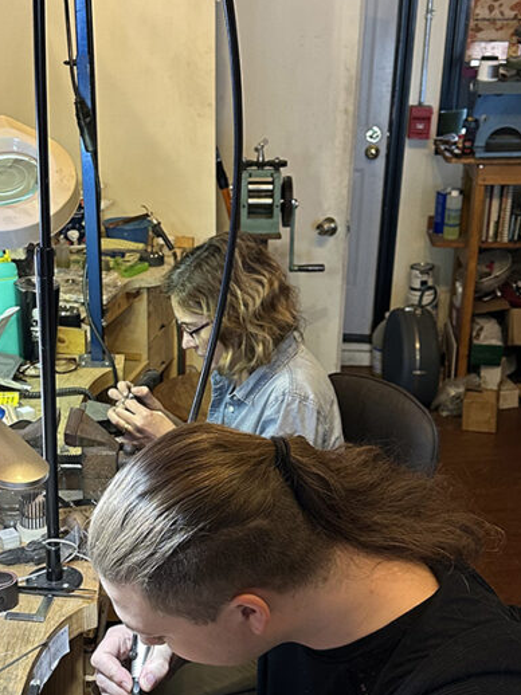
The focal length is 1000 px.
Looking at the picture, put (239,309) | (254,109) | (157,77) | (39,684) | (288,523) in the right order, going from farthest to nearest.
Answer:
1. (254,109)
2. (157,77)
3. (239,309)
4. (39,684)
5. (288,523)

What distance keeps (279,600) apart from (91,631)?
836mm

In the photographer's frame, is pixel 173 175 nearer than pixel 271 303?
No

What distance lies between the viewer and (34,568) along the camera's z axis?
174 centimetres

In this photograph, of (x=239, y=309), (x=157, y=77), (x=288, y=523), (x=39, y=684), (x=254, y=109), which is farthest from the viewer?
(x=254, y=109)

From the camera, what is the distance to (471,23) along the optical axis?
4.37 metres

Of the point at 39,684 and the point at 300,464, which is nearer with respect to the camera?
the point at 300,464

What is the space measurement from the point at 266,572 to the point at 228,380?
110 centimetres

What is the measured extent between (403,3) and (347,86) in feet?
2.06

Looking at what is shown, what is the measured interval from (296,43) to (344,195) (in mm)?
635

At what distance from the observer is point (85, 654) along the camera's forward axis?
1.99m

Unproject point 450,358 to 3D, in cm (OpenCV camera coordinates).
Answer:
(86, 6, 461)

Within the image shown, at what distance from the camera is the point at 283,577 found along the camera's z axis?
1051 mm

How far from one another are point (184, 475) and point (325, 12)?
3.27 meters

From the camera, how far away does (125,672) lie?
146cm

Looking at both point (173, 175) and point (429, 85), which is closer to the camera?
point (173, 175)

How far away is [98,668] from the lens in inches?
58.4

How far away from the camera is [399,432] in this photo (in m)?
2.01

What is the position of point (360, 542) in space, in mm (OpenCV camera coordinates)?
(111, 218, 1112)

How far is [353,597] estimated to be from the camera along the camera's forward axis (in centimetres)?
109

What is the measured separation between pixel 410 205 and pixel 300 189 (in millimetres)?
705

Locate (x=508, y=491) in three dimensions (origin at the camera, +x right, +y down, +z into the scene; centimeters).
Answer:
(91, 53, 371)

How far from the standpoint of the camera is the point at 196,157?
11.7 ft
